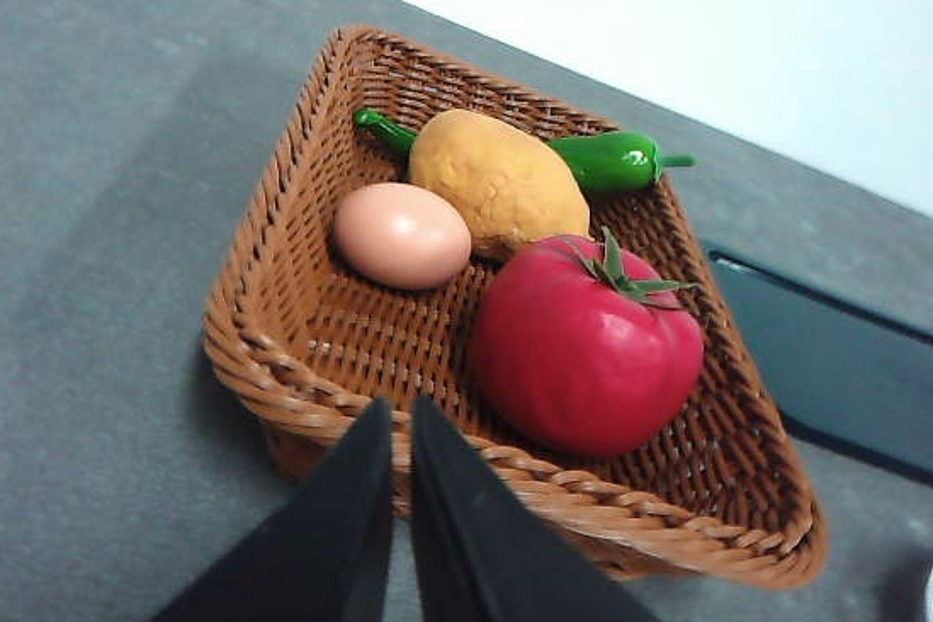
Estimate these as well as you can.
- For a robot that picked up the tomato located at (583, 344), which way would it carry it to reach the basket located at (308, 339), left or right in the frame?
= left
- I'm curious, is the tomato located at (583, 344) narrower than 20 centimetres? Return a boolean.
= True
